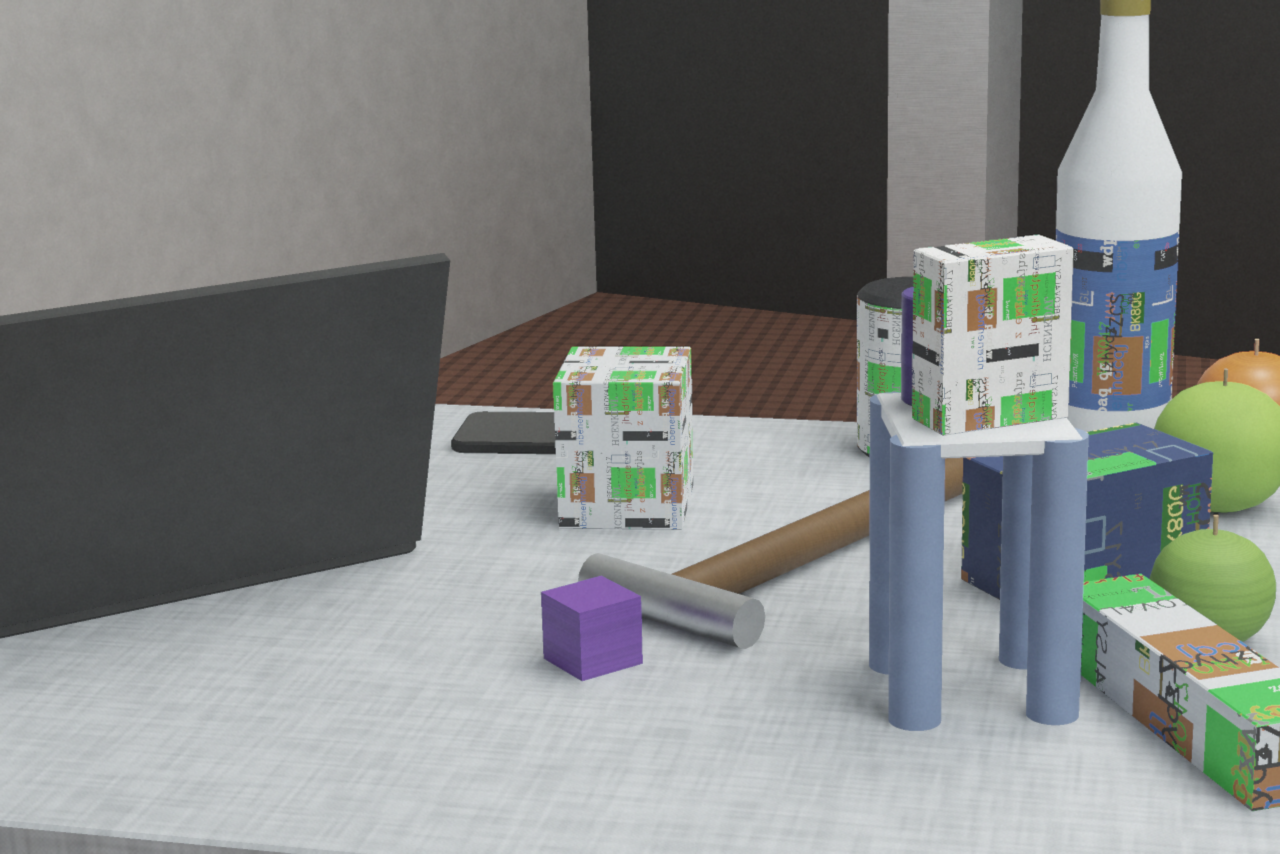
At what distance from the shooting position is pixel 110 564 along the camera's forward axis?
1200 mm

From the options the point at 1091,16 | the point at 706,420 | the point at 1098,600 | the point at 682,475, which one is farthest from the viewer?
the point at 1091,16

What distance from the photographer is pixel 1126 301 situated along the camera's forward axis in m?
1.379

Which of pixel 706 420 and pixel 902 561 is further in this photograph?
pixel 706 420

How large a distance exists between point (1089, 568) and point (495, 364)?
3660mm

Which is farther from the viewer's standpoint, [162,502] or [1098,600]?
[162,502]

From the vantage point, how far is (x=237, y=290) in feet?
3.741

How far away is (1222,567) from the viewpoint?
1.108 m

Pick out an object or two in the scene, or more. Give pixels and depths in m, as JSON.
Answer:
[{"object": "laptop", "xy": [214, 437], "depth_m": 1.186}, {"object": "block", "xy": [592, 628], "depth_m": 1.112}]

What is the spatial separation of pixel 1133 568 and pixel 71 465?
0.568 m

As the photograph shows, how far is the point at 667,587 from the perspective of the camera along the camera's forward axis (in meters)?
1.172

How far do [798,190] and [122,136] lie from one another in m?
1.723

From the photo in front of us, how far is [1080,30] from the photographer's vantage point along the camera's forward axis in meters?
4.643

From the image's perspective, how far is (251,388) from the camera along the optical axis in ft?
3.869

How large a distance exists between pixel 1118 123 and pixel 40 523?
2.238 feet

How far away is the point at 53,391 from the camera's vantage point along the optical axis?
3.675ft

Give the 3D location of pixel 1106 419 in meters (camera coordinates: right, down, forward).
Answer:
(0.295, -0.005, 1.403)

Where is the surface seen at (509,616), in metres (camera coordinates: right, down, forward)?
(-0.071, 0.103, 1.203)
